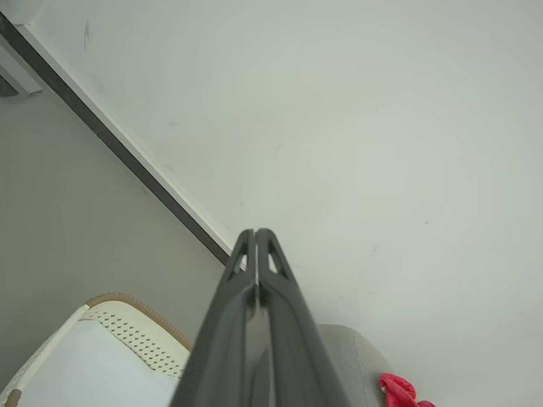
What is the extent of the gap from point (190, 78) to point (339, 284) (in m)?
0.75

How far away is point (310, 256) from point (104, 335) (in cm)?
60.2

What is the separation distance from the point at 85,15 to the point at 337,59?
55.6cm

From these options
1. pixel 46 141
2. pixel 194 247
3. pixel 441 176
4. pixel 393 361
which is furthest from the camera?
pixel 393 361

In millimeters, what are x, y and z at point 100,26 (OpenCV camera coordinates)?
(-376, -393, 582)

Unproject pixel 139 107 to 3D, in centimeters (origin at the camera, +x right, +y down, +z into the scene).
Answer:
(-32.5, -23.9, 66.7)

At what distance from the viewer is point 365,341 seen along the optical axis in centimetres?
69.0

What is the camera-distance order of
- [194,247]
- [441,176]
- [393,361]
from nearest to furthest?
1. [441,176]
2. [194,247]
3. [393,361]

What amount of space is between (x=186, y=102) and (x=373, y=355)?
759 mm

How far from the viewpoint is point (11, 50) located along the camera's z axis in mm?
579

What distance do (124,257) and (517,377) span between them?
155.8cm

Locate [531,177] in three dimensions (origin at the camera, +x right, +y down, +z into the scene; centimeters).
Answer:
(63.6, -6.3, 69.8)

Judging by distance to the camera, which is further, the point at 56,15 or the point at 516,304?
the point at 516,304

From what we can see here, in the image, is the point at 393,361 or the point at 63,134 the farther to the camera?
the point at 393,361

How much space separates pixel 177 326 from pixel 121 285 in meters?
0.17

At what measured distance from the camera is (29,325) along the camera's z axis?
0.39 m

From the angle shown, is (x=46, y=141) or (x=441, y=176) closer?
(x=46, y=141)

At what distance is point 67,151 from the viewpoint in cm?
60.5

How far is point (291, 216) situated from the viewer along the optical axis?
80.0 centimetres

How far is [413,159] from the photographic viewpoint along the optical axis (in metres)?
0.70

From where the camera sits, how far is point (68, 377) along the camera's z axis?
0.35m

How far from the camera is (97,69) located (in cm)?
62.6

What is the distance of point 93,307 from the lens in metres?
0.36
